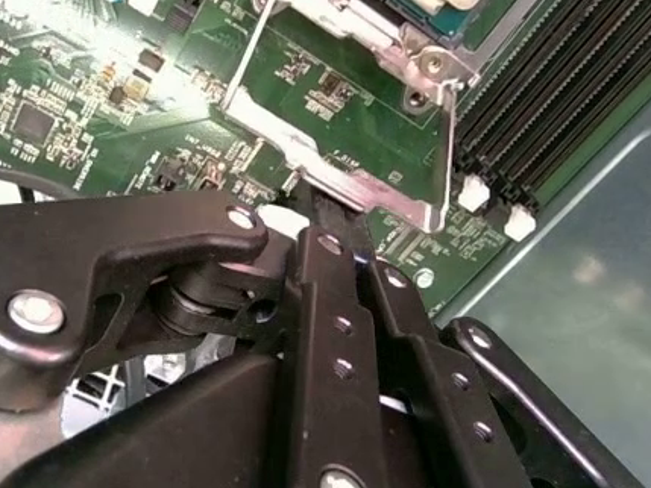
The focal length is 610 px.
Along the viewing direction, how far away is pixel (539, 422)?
Relative to the camera, pixel (539, 422) sits at a depth of 107 millimeters.
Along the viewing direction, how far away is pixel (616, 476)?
Relative to the camera, pixel (616, 476) sits at a depth of 100 millimeters.
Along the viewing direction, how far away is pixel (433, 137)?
Relative to the camera, pixel (433, 137) sits at a depth of 202 millimeters.
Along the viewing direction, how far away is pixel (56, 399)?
Relative to the camera, pixel (56, 399) sits at a depth of 70 millimeters.
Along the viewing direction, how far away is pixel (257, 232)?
Relative to the camera, pixel (257, 232) sits at a depth of 116 millimeters.
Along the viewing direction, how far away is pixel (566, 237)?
Relative to the camera, pixel (566, 237) sits at a depth of 205 millimeters.
